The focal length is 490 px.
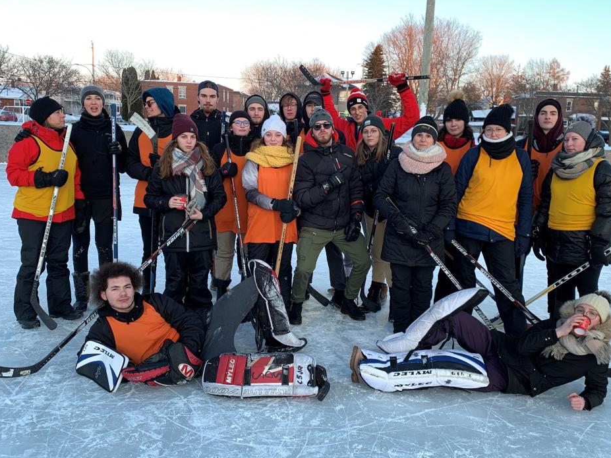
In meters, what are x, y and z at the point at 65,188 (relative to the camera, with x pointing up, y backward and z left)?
(0.29, -3.62, 1.73)

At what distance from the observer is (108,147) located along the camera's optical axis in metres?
3.80

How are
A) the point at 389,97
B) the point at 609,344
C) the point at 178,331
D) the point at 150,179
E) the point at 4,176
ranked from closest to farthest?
the point at 609,344, the point at 178,331, the point at 150,179, the point at 4,176, the point at 389,97

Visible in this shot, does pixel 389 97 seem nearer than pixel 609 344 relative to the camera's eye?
No

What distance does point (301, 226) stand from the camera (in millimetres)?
3762

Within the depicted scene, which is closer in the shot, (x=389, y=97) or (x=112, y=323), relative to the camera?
(x=112, y=323)

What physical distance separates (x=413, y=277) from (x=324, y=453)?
1531mm

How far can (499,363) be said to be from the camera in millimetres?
2791

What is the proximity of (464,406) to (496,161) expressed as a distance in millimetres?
1563

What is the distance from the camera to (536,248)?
360 cm

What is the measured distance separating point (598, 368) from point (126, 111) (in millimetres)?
22269

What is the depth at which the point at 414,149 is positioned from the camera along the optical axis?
3250 millimetres

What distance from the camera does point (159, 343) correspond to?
9.60ft

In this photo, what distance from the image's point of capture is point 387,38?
2922cm

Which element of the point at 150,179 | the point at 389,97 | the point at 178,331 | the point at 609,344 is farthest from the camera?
the point at 389,97

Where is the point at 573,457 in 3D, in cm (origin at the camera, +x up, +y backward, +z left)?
(-104, -222, -123)

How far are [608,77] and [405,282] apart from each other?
4184 cm

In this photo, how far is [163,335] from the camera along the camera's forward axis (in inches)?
116

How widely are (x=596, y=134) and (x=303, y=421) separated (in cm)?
260

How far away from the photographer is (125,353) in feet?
9.42

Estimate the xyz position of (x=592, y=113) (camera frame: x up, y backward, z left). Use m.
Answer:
(9.20, -38.11, -22.76)

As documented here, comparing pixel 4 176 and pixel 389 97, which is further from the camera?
pixel 389 97

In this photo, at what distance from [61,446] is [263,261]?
4.76 feet
